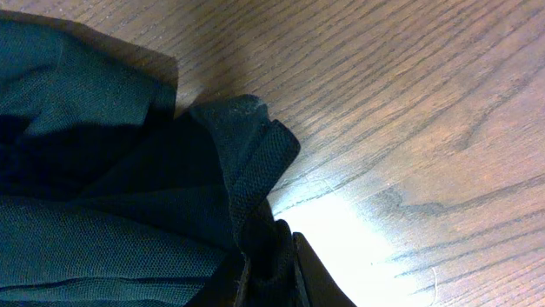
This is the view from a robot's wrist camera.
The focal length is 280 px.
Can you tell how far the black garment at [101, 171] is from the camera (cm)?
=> 15.4 centimetres.
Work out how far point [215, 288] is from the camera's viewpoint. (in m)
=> 0.060 metres.
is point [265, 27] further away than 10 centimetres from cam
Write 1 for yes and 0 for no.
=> 1
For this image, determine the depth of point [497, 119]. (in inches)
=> 6.2 inches.
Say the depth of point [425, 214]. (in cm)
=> 17.2 centimetres.
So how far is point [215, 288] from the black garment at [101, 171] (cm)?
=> 12.6 centimetres.
